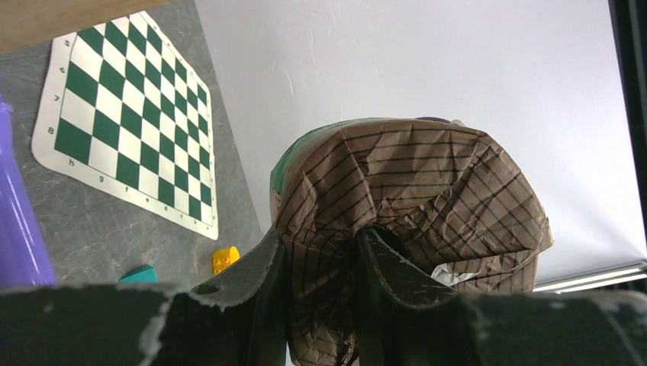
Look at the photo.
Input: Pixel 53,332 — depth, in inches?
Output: 1.2 in, roughly.
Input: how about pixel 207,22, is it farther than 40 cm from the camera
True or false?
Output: True.
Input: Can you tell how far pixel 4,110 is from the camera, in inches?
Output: I'd say 8.8 in.
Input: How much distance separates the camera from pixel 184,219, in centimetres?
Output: About 49.2 cm from the camera.
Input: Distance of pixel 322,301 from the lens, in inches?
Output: Roughly 4.4 in.
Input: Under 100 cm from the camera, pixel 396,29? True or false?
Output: True.
